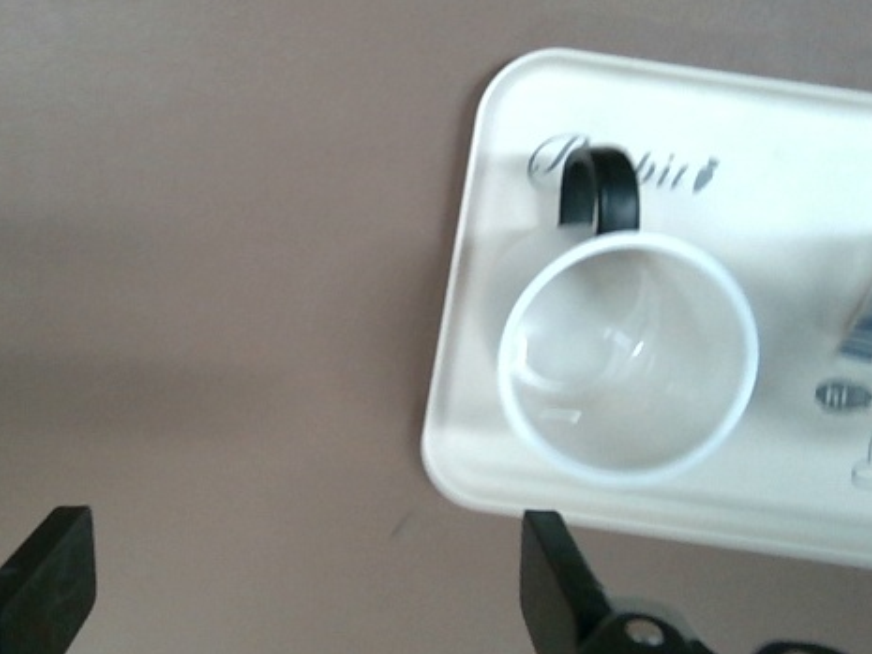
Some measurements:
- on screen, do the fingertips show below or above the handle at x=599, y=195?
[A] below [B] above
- [A]
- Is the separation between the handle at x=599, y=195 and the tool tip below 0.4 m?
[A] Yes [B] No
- [A]
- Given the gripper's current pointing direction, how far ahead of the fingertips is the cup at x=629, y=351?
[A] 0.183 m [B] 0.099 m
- [A]
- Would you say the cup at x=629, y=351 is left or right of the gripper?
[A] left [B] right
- [B]
